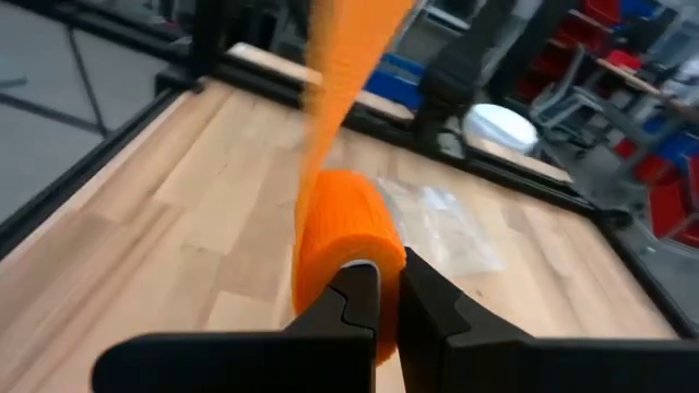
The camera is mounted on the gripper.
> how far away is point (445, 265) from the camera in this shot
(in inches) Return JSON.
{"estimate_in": 15.6}
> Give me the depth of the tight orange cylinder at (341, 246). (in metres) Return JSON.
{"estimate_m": 0.087}
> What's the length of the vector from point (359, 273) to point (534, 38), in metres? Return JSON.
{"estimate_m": 4.534}
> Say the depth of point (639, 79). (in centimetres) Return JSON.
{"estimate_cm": 300.2}
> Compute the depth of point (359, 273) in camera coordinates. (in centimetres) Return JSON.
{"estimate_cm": 8.2}
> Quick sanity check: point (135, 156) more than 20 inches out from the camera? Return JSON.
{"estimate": false}
